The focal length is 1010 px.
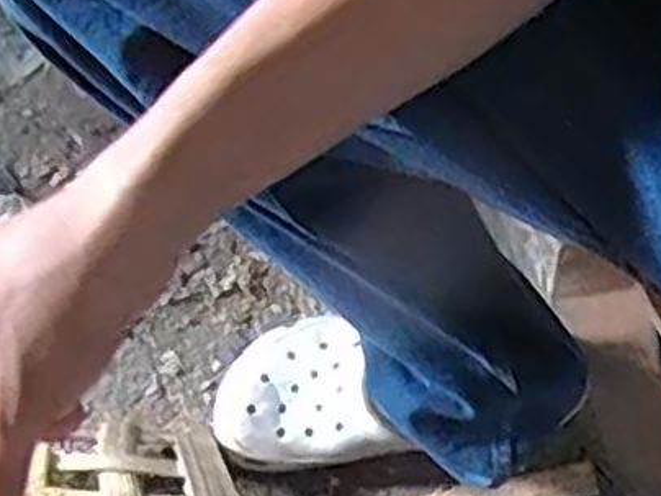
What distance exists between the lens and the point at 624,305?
0.738 metres

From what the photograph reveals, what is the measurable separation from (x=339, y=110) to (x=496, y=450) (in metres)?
0.357

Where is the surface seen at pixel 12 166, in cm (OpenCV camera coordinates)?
(-25.4, -6.6, 82.2)

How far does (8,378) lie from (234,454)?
40.3 centimetres

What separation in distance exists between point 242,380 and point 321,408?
6.1 cm

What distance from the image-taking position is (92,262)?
0.323 metres

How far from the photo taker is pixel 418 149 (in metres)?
0.416

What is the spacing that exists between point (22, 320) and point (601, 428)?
1.688ft

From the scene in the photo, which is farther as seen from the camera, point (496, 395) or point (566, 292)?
point (566, 292)

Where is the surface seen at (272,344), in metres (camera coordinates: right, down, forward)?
(-0.041, 0.069, 0.729)

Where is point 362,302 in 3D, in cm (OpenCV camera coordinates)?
(1.9, 3.2, 60.0)

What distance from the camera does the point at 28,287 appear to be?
0.320 m

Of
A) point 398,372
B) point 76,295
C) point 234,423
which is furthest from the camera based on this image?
point 234,423

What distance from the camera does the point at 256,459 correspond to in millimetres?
701

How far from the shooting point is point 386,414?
644mm

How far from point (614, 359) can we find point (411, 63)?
442mm

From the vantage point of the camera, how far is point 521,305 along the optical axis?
0.645 metres

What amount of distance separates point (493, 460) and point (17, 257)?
401 millimetres

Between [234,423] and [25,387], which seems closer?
[25,387]

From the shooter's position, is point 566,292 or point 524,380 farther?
point 566,292

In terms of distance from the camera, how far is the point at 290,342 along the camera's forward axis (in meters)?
0.727

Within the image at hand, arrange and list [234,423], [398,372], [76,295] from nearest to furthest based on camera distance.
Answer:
[76,295] < [398,372] < [234,423]

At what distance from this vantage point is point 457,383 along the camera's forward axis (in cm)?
62.8
